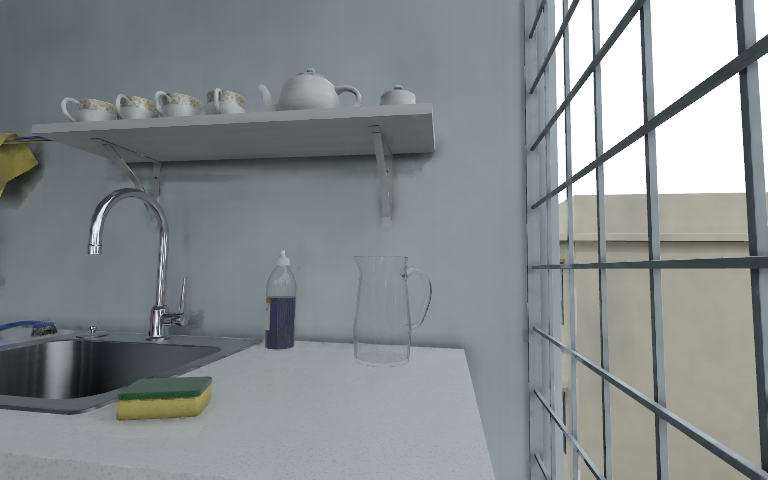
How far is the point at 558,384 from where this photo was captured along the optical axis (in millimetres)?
856

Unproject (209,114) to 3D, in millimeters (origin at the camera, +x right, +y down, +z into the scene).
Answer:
(-393, -282, 845)

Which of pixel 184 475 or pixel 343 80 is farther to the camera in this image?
pixel 343 80

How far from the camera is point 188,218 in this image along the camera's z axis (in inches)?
40.83

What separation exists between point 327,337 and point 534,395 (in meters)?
0.506

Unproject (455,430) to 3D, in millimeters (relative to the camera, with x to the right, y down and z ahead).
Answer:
(83, 222, 438)

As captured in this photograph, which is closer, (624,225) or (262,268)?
(262,268)

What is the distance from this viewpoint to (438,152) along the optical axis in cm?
94.0

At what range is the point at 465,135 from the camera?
3.060 feet

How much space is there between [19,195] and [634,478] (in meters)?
8.015

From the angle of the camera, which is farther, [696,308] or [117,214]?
[696,308]

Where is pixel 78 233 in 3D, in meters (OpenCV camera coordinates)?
(-0.886, -0.019, 1.090)

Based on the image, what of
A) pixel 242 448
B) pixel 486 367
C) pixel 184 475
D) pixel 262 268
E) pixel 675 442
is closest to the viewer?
pixel 184 475

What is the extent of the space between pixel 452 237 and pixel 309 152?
16.52 inches

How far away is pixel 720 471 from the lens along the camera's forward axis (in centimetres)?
577.6

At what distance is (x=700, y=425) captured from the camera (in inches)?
230.91

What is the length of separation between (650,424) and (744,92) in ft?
24.925

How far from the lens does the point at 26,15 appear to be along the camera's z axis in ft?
3.878

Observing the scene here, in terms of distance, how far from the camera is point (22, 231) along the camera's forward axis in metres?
1.122

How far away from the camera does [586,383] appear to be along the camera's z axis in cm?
616.8

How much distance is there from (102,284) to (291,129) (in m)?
0.750

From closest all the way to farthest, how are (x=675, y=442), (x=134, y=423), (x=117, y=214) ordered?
(x=134, y=423)
(x=117, y=214)
(x=675, y=442)

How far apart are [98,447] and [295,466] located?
211mm
